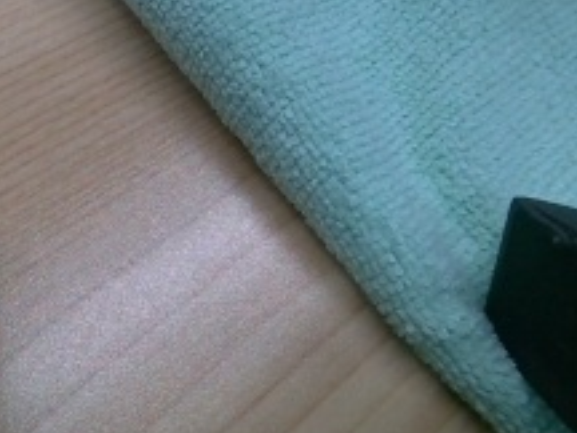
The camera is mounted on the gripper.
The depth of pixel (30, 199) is 9.9 cm.
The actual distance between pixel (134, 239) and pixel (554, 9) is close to 9.5 cm.
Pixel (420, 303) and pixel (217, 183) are 4.1 cm apart.
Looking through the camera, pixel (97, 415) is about 8.6 cm away.
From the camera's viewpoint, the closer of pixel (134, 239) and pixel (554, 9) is pixel (134, 239).
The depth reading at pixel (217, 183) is 10.8 cm.
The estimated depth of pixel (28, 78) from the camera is 11.0 cm.
